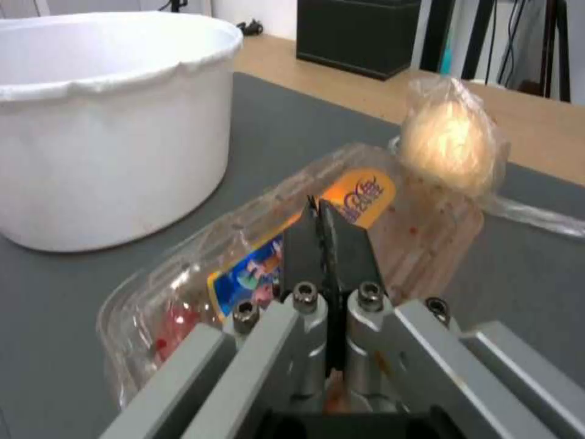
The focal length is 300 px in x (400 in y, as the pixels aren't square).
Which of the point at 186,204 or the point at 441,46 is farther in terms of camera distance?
the point at 441,46

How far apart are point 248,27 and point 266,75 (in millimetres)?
315

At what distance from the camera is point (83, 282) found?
195 mm

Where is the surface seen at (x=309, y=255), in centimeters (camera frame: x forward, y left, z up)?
(11.5, -0.6, -1.0)

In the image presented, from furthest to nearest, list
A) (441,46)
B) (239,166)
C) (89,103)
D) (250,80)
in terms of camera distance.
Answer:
(441,46) → (250,80) → (239,166) → (89,103)

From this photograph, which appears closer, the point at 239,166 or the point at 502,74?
the point at 239,166

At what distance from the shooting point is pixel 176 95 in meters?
0.192

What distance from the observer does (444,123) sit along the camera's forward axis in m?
0.245

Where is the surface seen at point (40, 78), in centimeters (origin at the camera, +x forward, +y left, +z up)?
(29.2, 25.1, 10.4)

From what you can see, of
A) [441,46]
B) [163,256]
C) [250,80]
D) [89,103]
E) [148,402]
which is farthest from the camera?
[441,46]

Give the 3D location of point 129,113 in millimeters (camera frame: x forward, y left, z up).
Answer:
(176, 98, 47)

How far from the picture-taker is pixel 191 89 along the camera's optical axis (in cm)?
20.0

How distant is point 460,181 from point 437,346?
204 mm

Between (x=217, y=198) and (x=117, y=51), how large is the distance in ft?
0.645

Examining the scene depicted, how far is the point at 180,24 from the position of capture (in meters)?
0.325

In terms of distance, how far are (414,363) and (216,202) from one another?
213 millimetres

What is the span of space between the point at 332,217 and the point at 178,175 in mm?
143

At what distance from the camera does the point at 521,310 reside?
0.604 ft

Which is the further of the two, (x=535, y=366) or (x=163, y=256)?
(x=163, y=256)

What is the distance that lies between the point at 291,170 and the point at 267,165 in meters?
0.025

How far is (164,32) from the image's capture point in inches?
13.12

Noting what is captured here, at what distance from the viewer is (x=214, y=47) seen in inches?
11.99

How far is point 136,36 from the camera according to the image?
334 millimetres
